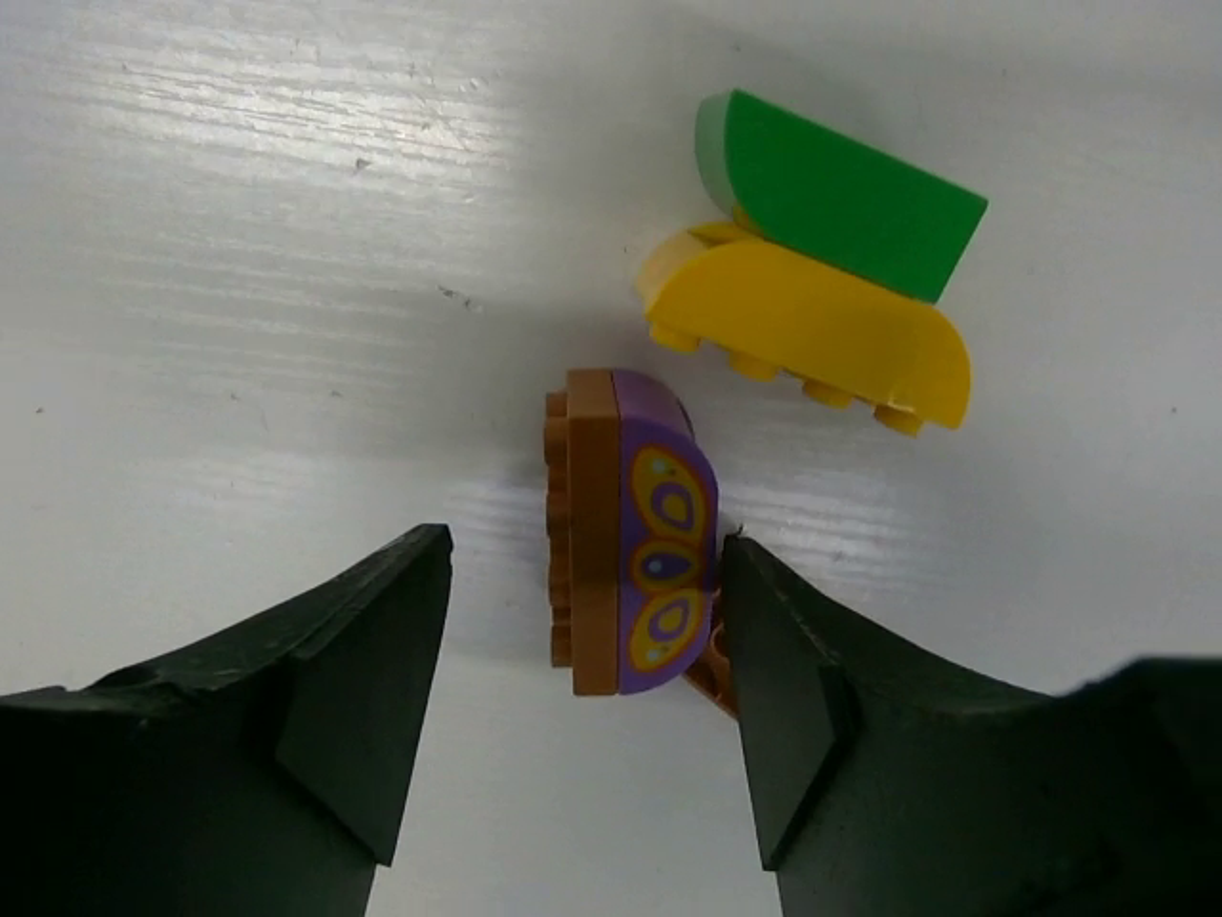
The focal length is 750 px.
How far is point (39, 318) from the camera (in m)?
0.154
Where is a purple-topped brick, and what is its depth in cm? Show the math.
Location: (659, 535)
Edges: (631, 371), (642, 690)
Apparent size = √((642 - 631)² + (690 - 371)²) = 319 px
True size ≈ 6.7 cm
Distance from the camera = focal length · true size / apparent size = 750 · 6.7 / 319 = 15.8 cm
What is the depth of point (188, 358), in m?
0.159
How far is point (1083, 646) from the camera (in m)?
0.200
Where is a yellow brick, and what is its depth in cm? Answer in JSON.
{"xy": [812, 344], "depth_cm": 13.3}
